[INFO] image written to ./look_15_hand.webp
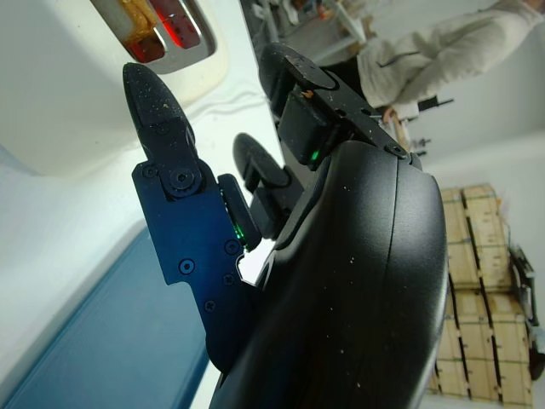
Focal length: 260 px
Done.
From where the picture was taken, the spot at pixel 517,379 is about 2.1m away.
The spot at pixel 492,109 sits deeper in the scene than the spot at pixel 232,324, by 2.5m.
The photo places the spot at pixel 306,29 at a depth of 2.2m.
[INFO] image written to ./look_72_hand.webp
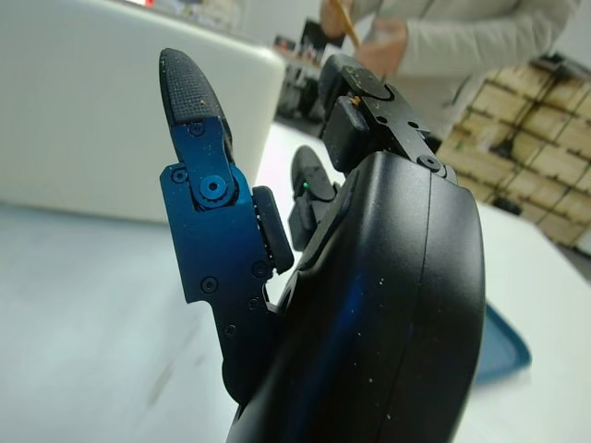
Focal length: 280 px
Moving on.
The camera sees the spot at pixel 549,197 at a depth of 2.4m.
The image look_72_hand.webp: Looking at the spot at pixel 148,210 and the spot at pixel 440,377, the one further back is the spot at pixel 148,210.
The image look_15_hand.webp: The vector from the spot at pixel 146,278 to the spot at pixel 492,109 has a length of 3.5m.
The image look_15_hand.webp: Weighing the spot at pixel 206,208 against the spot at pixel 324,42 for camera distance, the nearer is the spot at pixel 206,208.
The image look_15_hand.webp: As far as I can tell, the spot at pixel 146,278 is 0.3m from the camera.
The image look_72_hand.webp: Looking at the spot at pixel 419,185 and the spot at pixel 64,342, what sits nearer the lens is the spot at pixel 419,185.
